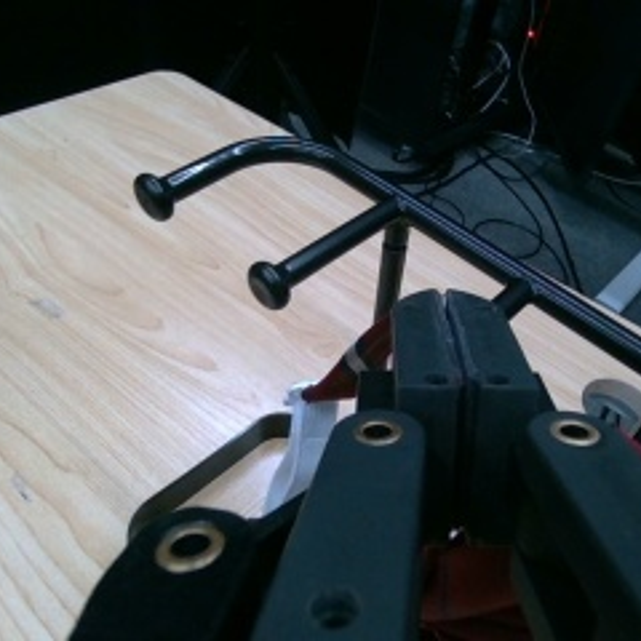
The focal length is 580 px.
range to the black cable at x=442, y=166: 67.9 inches
